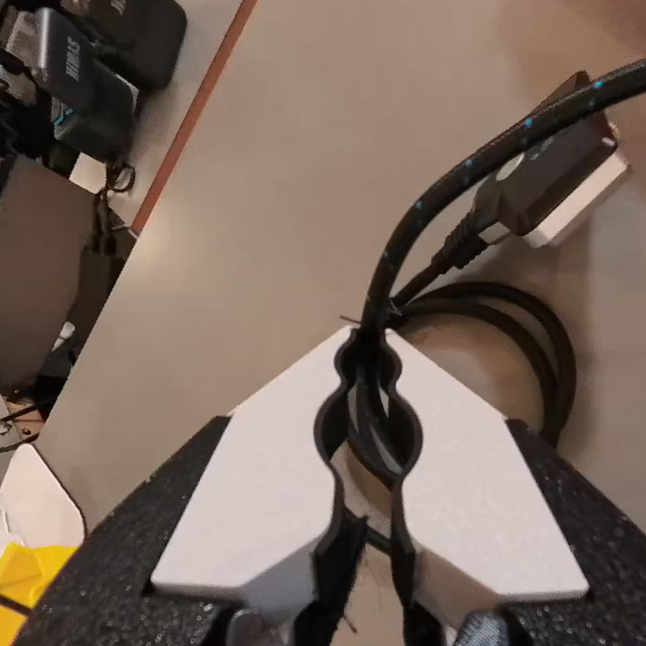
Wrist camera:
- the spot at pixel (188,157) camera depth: 41.9 centimetres
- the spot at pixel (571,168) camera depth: 15.5 centimetres
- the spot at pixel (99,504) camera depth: 38.6 centimetres
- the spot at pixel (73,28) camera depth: 44.4 centimetres
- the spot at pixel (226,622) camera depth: 5.7 centimetres
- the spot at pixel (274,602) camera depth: 6.3 centimetres
